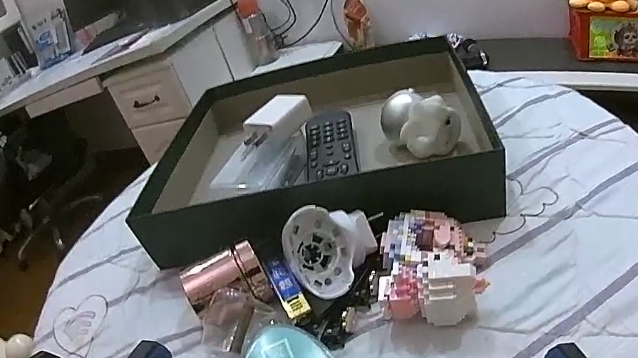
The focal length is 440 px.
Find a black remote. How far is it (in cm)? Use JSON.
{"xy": [332, 147], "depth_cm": 38.0}
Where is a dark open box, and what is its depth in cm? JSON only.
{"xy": [334, 191], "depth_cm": 28.3}
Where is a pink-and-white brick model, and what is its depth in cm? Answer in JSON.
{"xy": [435, 265], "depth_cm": 22.5}
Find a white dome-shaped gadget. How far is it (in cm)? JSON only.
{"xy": [318, 249], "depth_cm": 26.6}
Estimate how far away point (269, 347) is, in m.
0.223
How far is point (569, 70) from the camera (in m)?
1.077
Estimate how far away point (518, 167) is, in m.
0.329
